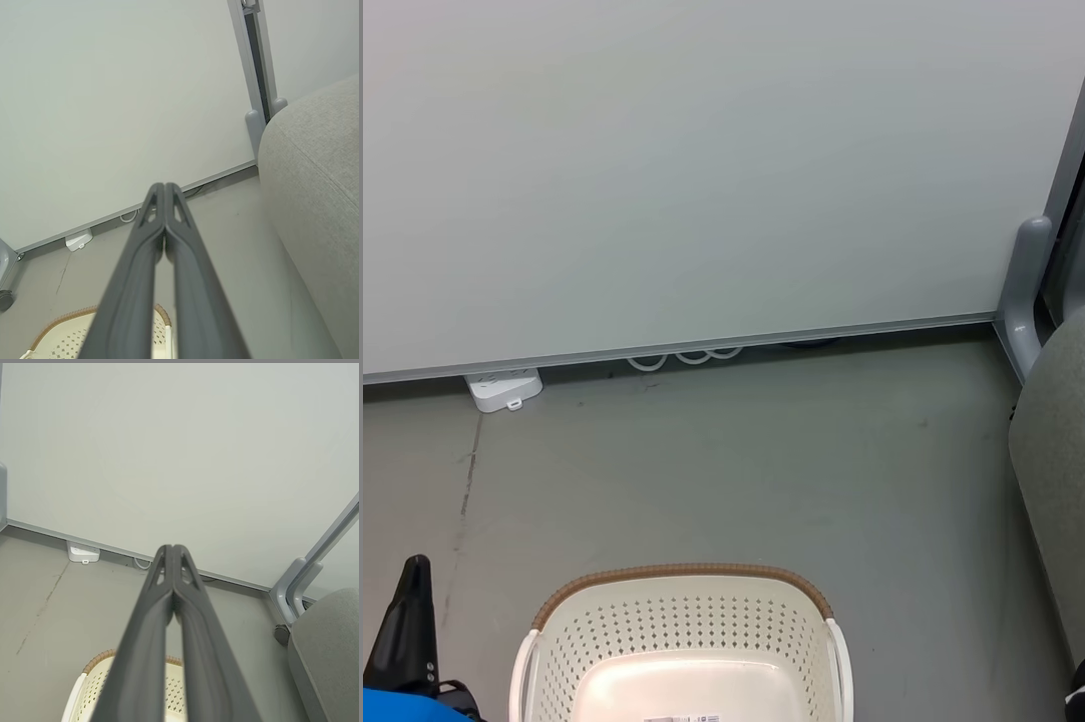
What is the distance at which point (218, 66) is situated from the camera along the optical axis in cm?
61.0

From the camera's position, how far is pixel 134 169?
2.408 feet

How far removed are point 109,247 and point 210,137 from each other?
48.9 centimetres

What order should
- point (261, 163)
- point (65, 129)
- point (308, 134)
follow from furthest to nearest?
point (65, 129) → point (261, 163) → point (308, 134)

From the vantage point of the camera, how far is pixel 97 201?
2.567 ft

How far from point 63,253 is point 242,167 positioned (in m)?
0.702

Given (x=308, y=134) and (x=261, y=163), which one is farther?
(x=261, y=163)

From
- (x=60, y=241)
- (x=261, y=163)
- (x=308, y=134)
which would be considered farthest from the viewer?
(x=60, y=241)

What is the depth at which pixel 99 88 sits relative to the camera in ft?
1.961

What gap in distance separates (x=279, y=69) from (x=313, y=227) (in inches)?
19.66

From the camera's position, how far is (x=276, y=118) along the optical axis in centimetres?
42.6

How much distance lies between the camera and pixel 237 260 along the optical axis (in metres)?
0.616

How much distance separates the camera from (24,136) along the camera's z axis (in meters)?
0.635

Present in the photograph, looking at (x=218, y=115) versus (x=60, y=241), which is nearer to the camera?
(x=218, y=115)

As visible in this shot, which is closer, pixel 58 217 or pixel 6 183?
pixel 6 183

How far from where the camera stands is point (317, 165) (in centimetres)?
29.8

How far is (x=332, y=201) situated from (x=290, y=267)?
1.156 ft

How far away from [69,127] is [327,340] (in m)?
0.728

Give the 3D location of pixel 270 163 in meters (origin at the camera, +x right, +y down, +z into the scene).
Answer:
(0.148, -0.026, 0.404)

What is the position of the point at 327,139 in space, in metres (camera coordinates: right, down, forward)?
(0.182, -0.049, 0.308)

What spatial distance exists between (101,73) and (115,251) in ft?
1.752

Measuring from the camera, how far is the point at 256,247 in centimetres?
62.6

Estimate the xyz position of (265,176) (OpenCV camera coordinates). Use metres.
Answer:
(0.156, -0.006, 0.454)
